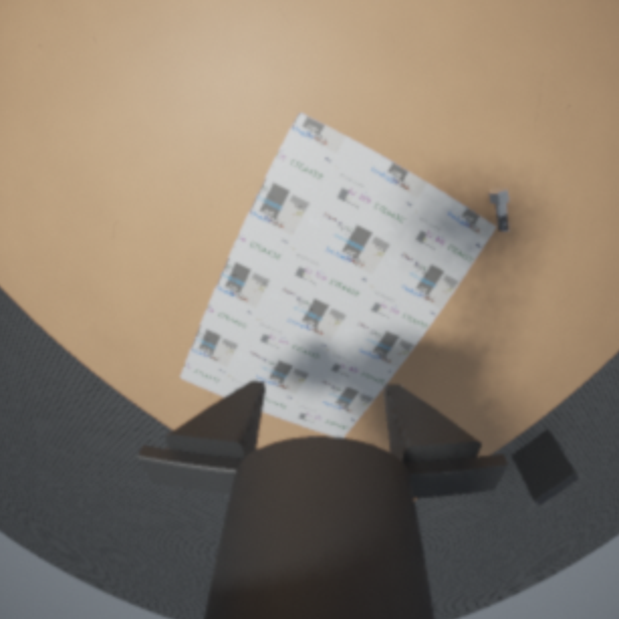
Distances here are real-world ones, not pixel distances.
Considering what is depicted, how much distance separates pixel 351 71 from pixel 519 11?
4.76 inches

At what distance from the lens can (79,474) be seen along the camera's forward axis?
1655 mm

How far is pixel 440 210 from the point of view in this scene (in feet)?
0.685

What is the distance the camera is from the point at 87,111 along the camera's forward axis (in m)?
0.189

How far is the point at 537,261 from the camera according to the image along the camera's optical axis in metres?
0.236

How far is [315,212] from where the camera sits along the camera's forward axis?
211 millimetres

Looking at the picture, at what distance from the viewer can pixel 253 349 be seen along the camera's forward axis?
25.7 centimetres

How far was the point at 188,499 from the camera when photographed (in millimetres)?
1671

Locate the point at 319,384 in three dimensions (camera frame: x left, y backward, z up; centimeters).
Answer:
(-0.7, -27.2, -5.5)

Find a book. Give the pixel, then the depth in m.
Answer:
[331, 281], 0.232 m

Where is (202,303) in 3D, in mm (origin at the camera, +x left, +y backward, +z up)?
(74, -254, 4)

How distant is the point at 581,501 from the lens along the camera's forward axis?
1878 mm

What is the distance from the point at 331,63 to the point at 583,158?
18.5 centimetres

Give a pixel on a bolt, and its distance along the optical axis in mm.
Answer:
(501, 212), 211 mm

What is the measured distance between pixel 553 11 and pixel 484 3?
53 millimetres
